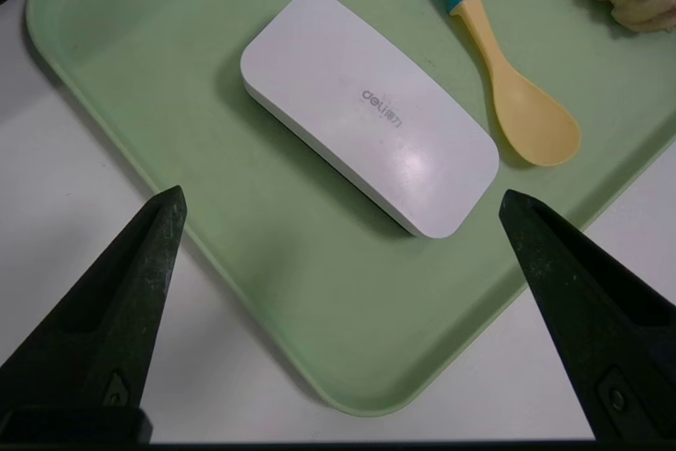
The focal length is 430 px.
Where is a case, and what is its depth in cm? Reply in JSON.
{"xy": [369, 108], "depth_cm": 19.0}
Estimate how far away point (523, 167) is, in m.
0.23
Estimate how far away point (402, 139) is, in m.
0.19
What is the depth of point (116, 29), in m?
0.21
